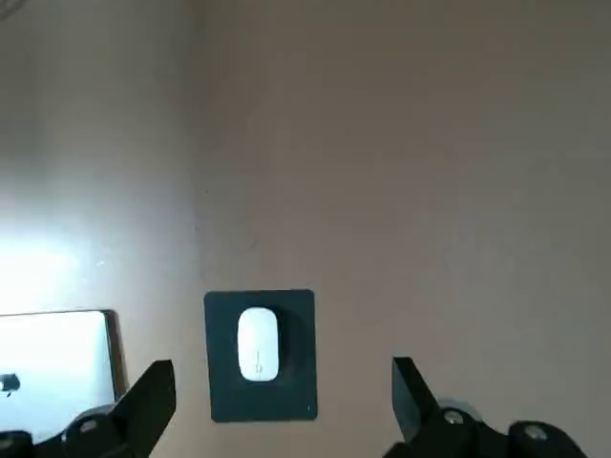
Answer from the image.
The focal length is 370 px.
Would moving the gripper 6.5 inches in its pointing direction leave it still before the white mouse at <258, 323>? yes
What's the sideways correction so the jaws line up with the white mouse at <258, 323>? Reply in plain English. Lining my fingers up with the white mouse at <258, 323> takes a sideways move of 2.4 inches left.
